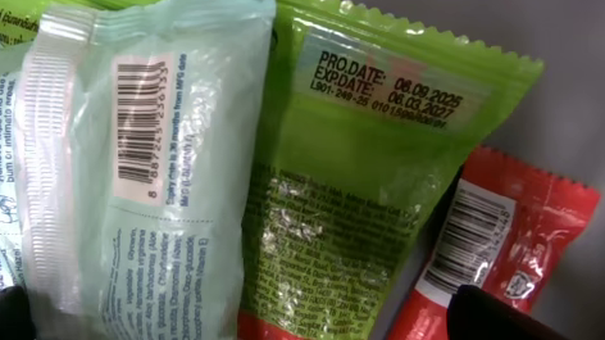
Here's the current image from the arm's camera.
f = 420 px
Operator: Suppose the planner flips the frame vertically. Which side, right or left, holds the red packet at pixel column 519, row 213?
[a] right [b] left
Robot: a
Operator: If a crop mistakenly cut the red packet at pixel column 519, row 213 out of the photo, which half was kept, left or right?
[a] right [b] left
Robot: b
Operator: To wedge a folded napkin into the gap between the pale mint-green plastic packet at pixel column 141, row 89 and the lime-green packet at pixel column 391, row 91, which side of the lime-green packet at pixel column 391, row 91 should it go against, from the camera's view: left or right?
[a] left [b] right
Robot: a
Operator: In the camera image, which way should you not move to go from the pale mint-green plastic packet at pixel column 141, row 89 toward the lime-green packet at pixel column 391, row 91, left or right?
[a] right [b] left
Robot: b
